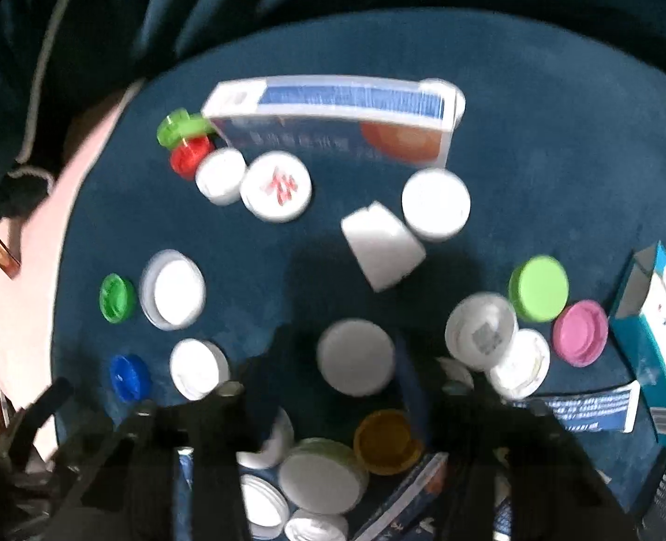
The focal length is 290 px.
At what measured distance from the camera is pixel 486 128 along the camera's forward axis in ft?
0.409

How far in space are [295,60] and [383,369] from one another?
0.203 metres

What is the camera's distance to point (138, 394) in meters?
0.128

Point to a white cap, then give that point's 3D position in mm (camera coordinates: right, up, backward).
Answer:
[355,356], at (9, -34, -109)

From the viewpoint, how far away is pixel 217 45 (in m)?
0.188

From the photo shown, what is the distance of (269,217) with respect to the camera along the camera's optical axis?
0.124 meters

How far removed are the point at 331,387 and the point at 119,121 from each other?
314 millimetres

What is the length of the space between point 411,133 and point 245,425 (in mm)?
119

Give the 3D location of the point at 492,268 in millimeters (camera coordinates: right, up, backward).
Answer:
(70, 1, -112)

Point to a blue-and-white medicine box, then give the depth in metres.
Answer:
[338,114], 0.105 metres

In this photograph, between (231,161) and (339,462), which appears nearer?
(339,462)

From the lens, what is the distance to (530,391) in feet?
0.297

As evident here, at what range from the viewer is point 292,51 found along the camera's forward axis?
0.550 ft

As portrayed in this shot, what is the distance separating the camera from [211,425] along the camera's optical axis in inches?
2.55

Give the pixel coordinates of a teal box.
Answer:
(660,342)

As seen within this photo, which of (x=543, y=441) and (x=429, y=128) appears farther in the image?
(x=429, y=128)

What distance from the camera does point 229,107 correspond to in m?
0.119

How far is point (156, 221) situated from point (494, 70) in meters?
0.241

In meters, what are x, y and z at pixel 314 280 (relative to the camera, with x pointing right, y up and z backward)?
(-0.008, -0.004, -0.128)

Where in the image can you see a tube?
(590, 407)

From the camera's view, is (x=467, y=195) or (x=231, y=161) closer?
(x=467, y=195)

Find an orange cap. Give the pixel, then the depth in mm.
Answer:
[387, 440], 103 mm
